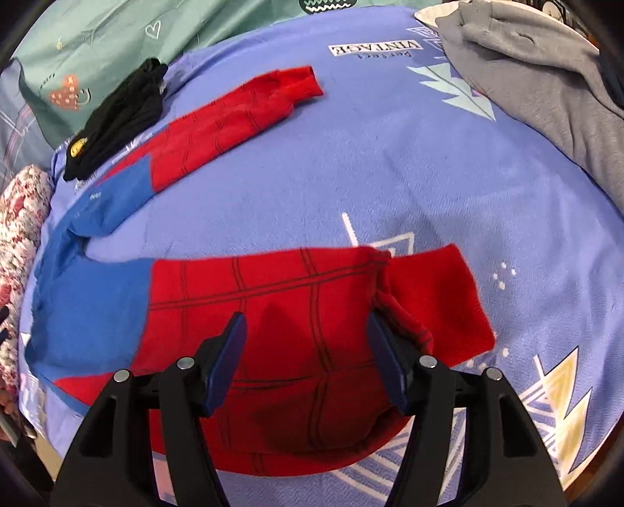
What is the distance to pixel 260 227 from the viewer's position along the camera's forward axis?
178 millimetres

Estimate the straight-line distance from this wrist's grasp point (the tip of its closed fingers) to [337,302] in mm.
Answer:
18

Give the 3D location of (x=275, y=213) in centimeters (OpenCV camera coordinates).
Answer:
(-2.5, -3.1, 18.0)

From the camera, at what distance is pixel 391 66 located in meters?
0.259

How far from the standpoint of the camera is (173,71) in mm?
353

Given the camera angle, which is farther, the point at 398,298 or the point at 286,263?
the point at 286,263

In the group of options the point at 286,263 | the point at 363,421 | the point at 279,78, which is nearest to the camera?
the point at 363,421

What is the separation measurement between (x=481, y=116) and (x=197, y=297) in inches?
13.62

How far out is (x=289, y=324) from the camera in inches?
5.30

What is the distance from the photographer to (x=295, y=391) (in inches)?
4.50

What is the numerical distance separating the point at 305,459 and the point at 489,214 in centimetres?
20.0

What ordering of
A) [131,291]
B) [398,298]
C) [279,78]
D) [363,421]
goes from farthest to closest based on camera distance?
[279,78], [131,291], [398,298], [363,421]

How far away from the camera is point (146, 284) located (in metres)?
0.172

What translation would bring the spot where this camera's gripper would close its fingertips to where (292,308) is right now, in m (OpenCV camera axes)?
(-0.011, -0.005, 0.009)

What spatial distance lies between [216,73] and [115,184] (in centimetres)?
26.1

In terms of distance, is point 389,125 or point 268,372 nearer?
point 268,372

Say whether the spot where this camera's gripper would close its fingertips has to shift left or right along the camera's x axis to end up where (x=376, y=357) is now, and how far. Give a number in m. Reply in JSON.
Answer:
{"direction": "right", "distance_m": 0.028}

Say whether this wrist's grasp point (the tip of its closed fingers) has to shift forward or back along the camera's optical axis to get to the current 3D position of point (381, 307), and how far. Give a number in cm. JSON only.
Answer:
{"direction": "back", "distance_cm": 2.5}

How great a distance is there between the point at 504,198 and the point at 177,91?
0.539m

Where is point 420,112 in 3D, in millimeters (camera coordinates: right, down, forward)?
(122, -155, 207)

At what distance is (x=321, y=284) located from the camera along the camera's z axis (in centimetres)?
14.1

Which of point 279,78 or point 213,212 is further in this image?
point 279,78

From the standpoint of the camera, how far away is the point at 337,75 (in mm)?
261

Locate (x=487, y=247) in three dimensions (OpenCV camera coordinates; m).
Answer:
(0.122, -0.005, 0.131)

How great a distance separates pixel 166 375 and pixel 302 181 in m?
0.167

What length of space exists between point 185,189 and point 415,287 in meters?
0.231

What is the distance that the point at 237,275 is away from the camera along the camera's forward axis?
15.7cm
